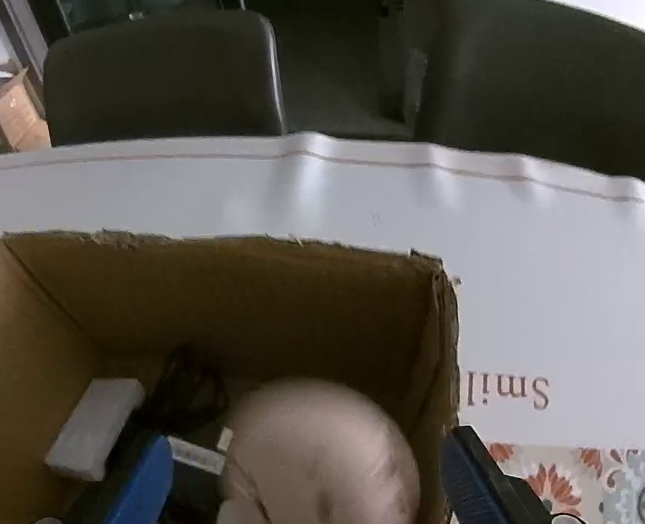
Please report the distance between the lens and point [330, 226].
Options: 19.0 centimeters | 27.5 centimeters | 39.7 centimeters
39.7 centimeters
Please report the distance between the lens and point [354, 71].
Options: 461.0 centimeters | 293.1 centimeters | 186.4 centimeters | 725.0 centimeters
186.4 centimeters
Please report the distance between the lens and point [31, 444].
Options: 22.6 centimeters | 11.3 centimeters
22.6 centimeters
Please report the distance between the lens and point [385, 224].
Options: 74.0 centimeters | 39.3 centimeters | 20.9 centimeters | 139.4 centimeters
39.3 centimeters
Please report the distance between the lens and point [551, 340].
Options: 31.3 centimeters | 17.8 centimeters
31.3 centimeters
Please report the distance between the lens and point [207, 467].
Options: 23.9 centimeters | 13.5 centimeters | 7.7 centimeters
23.9 centimeters
